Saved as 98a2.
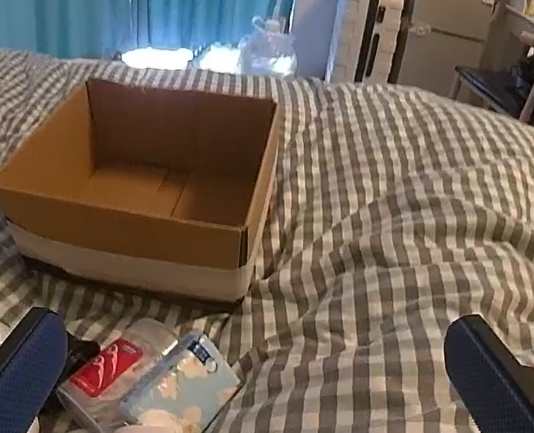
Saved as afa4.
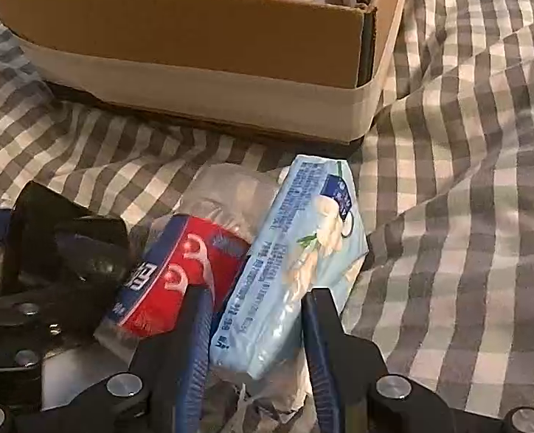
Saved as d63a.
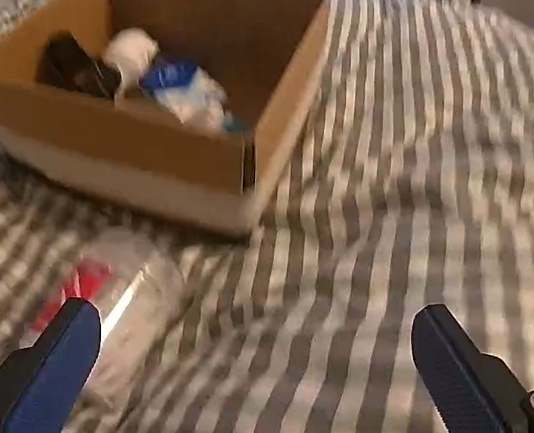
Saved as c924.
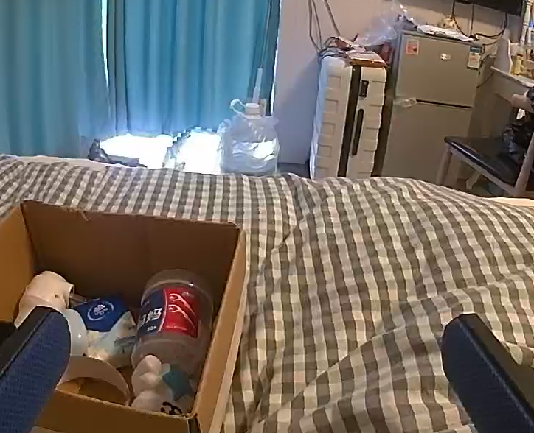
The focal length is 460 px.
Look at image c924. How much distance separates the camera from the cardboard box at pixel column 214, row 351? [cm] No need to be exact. About 27cm
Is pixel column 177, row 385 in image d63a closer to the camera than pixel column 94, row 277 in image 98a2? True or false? True
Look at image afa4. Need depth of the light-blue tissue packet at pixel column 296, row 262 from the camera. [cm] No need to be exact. About 12cm
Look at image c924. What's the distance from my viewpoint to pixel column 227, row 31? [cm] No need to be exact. About 223cm
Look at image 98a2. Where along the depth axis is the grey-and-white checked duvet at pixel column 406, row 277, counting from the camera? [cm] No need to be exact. About 31cm
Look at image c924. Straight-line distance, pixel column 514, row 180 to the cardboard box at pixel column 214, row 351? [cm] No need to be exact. About 147cm
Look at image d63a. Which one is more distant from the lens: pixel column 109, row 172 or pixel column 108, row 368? Pixel column 109, row 172
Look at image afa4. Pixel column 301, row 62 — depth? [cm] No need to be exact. About 18cm
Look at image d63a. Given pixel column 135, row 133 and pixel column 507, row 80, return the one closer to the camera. Pixel column 135, row 133
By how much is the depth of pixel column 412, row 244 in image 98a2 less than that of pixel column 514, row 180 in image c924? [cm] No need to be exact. 107cm
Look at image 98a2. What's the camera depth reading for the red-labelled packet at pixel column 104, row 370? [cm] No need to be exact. About 27cm
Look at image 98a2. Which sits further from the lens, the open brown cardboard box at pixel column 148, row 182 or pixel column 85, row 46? Pixel column 85, row 46
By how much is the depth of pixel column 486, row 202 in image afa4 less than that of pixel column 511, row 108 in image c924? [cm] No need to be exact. 181cm
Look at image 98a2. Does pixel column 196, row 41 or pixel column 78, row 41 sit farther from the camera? Pixel column 196, row 41
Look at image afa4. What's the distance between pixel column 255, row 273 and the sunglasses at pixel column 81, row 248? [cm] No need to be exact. About 8cm
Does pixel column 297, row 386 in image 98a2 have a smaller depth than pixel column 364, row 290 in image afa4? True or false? False
